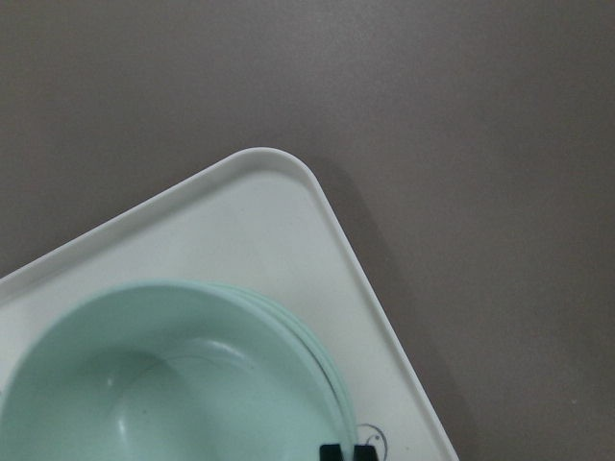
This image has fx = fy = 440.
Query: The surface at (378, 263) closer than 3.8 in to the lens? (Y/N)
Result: N
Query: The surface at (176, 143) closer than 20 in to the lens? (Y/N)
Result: Y
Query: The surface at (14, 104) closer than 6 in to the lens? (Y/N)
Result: N
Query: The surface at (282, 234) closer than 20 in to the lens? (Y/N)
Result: Y
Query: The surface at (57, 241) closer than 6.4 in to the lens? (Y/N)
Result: N
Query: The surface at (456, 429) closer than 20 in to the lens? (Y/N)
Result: Y
